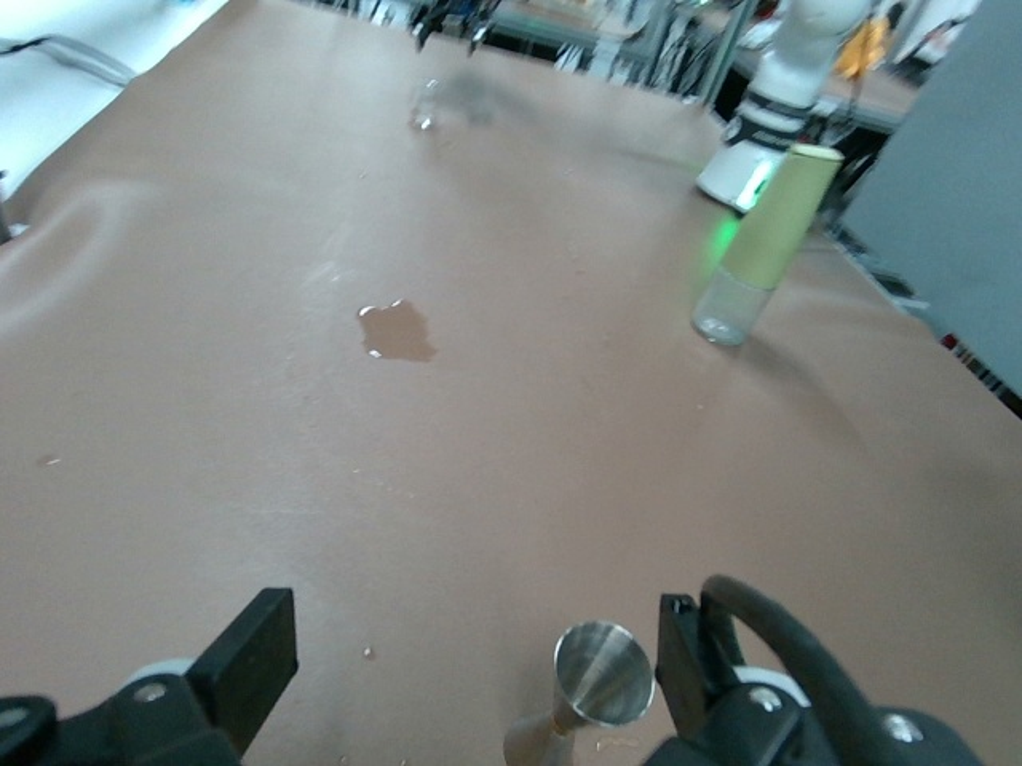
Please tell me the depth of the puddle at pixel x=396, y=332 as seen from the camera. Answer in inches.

24.5

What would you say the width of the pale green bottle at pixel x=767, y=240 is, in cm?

6.9

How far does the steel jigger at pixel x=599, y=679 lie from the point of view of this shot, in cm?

30.1

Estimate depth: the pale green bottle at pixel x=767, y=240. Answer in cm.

67.5

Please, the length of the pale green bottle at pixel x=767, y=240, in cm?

24.0

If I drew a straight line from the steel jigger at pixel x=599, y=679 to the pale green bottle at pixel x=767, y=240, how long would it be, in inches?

21.1

